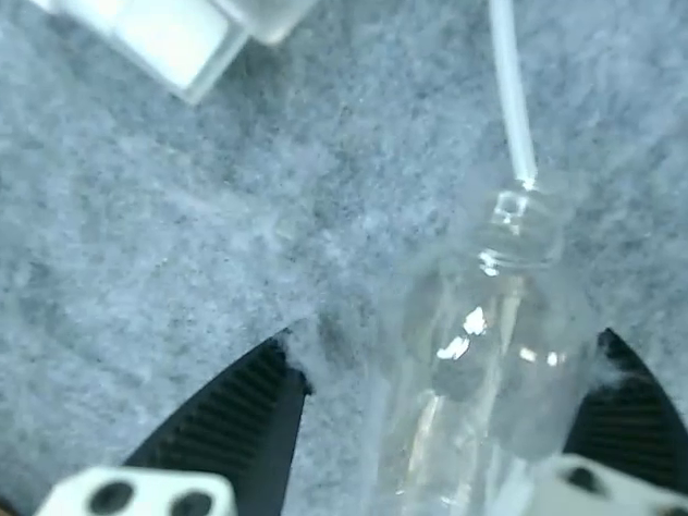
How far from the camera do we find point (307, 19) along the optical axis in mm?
89

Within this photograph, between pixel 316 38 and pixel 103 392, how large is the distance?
105 millimetres

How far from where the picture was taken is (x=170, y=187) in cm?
10.3

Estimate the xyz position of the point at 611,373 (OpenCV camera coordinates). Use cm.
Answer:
(5.3, 2.3, 9.7)

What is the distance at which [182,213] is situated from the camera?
10.6 centimetres

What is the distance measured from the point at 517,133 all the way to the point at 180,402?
108 millimetres

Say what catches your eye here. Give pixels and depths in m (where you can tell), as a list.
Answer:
- clear bottle (484, 344)
- thin tube (512, 95): 0.096 m

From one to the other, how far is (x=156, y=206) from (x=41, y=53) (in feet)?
0.112

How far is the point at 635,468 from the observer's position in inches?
3.03

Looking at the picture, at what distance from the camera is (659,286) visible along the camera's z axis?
0.119 metres

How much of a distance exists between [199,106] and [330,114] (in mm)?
25

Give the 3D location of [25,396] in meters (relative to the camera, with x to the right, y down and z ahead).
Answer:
(-0.085, 0.037, 0.132)

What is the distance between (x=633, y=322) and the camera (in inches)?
4.87

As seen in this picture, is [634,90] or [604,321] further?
[604,321]

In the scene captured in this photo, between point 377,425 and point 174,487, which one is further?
point 377,425

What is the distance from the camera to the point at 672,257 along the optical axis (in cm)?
11.5

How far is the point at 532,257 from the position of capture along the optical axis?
108 millimetres

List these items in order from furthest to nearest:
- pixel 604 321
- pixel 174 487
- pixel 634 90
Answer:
pixel 604 321 → pixel 634 90 → pixel 174 487
